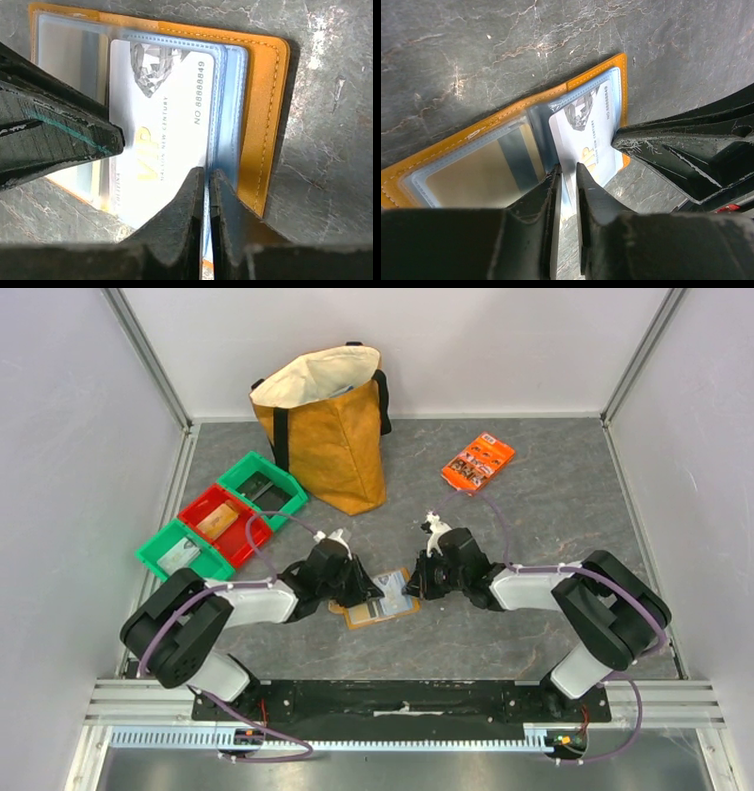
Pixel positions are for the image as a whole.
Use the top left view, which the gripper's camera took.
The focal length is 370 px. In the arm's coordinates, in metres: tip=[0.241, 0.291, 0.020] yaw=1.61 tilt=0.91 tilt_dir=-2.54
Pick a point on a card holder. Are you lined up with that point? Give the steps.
Card holder: pixel (267, 118)
Spot straight below the gripper: (221, 171)
Error right in the image ≈ 0.024 m
Error up in the image ≈ 0.024 m
Image right, in the arm's axes = (cos(yaw), sin(yaw)) = (cos(1.61), sin(1.61)) = (-0.039, 0.999)
Image up, in the arm's axes = (-sin(yaw), cos(yaw)) = (-0.999, -0.039)
Move = error right × image right + error up × image up = 0.024 × (-0.039, 0.999) + 0.024 × (-0.999, -0.039) = (-0.025, 0.023) m
Goal = tip + move = (0.241, 0.291) + (-0.025, 0.023) = (0.216, 0.314) m
Length of the move = √((-0.025)² + 0.023²) = 0.034 m
Lined up (within 0.02 m)? 0.034 ≥ 0.02, so no
